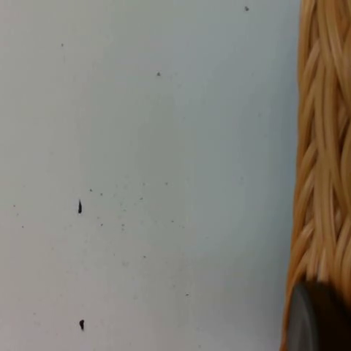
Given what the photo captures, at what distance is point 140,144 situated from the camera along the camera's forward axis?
0.696 ft

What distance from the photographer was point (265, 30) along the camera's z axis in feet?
0.811

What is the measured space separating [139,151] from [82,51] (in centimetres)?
5.1

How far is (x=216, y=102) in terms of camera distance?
0.234 m

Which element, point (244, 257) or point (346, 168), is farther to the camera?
point (244, 257)

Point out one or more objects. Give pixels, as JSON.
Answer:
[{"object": "thick rim braid", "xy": [349, 176]}]

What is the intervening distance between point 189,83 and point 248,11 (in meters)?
0.053

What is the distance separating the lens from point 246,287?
25.0 cm

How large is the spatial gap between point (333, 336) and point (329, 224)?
0.194ft

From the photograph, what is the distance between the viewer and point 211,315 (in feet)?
0.780

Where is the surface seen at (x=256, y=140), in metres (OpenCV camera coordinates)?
(0.045, -0.020, 0.249)

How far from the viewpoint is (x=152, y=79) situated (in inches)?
8.43

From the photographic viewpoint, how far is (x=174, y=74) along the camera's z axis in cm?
22.0

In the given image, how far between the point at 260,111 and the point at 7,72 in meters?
0.133

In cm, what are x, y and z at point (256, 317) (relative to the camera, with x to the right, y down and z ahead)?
(4.6, 8.1, 25.4)

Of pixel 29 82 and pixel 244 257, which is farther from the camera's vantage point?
pixel 244 257

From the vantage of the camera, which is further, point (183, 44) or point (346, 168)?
point (183, 44)

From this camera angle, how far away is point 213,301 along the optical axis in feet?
0.781
